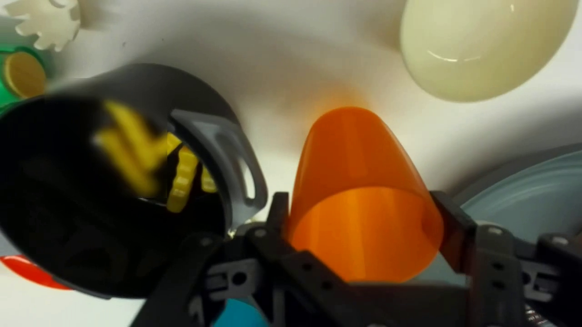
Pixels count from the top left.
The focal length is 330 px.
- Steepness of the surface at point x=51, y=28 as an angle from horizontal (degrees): 25
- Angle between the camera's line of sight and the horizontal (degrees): 62
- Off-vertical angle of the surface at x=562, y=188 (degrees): 90
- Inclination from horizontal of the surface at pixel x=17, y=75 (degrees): 85
